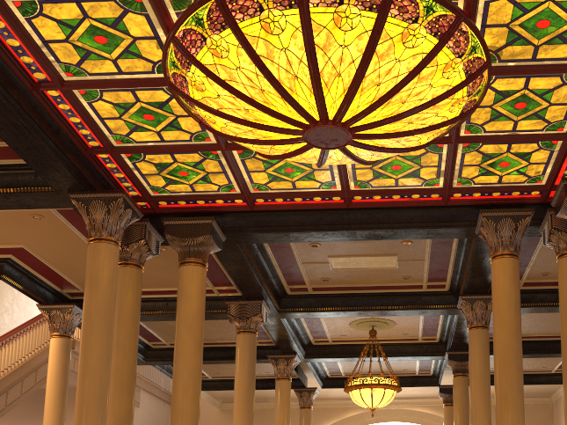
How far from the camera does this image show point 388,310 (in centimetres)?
1350

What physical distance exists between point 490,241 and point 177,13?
469 centimetres

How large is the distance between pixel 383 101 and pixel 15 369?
11.7 m

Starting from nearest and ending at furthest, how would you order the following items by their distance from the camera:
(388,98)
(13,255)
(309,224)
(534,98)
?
(388,98), (534,98), (309,224), (13,255)

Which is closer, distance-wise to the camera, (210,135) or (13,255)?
(210,135)

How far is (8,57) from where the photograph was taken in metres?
7.50

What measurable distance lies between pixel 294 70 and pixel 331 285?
6.98 meters

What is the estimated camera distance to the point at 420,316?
1486cm

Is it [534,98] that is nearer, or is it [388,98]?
[388,98]

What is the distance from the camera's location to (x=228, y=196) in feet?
32.7

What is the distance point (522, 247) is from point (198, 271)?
192 inches

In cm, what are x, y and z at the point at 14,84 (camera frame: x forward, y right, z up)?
(775, -245, 110)

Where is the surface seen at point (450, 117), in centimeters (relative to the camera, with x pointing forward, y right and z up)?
(751, 158, 89)

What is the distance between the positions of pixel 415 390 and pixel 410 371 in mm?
3420

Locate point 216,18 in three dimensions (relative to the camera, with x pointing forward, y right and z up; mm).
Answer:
(6594, -523, 1474)

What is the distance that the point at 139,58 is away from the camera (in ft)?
24.5

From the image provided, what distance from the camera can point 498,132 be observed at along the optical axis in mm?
8299

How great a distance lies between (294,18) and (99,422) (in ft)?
15.7

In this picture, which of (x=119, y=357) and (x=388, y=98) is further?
(x=119, y=357)

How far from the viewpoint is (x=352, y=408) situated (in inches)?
977

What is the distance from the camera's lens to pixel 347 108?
695 cm

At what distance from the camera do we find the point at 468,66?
22.7 feet

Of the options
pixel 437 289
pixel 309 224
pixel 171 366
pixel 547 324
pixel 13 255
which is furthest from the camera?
pixel 171 366
